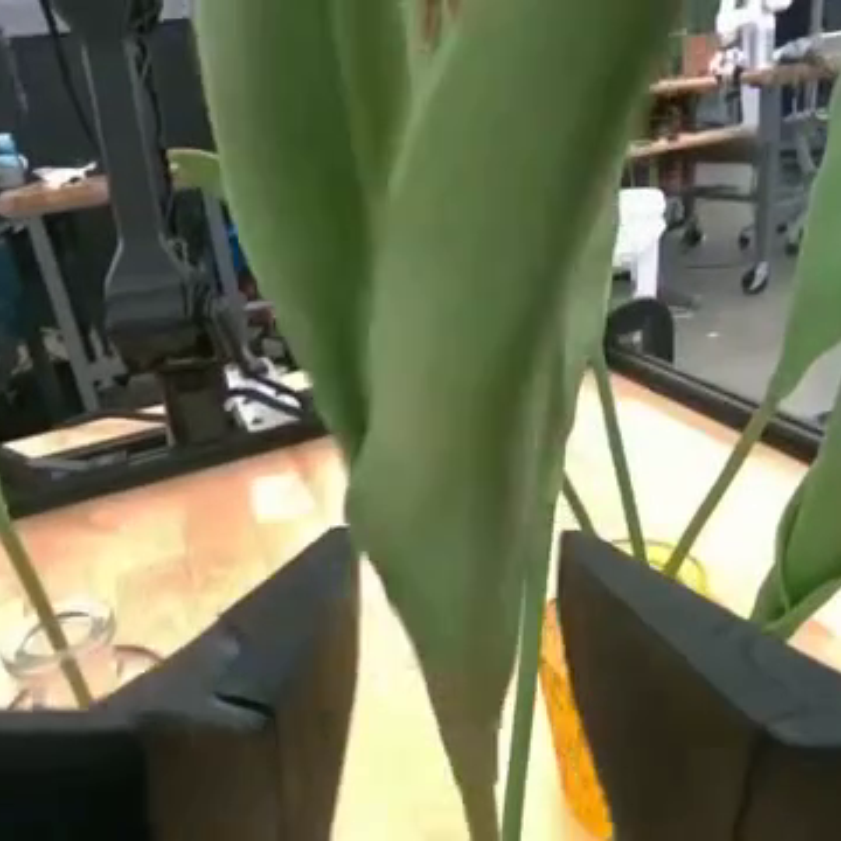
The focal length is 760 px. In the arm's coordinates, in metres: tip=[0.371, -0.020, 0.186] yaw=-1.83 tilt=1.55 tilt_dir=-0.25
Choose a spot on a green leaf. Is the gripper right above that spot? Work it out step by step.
Green leaf: at (456, 468)
Going straight down, the gripper lands: below the image
Gap right in the image ~ 0.002 m
Gap up in the image ~ -0.010 m, ignoring height (the point only appears above the landing spot because of the viewpoint)
Image right, in the arm's axes = (cos(yaw), sin(yaw)) = (cos(-1.83), sin(-1.83)) = (-0.256, -0.967)
Image up, in the arm's axes = (-sin(yaw), cos(yaw)) = (0.967, -0.256)
Move = gap right * image right + gap up * image up = 0.002 * (-0.256, -0.967) + (-0.010) * (0.967, -0.256) = (-0.010, 0.001) m
Target = tip + move = (0.371, -0.020) + (-0.010, 0.001) = (0.361, -0.019) m
Length of the move = sqrt((-0.010)**2 + 0.001**2) = 0.010 m
Lined up (within 0.02 m)? 0.010 < 0.02, so yes
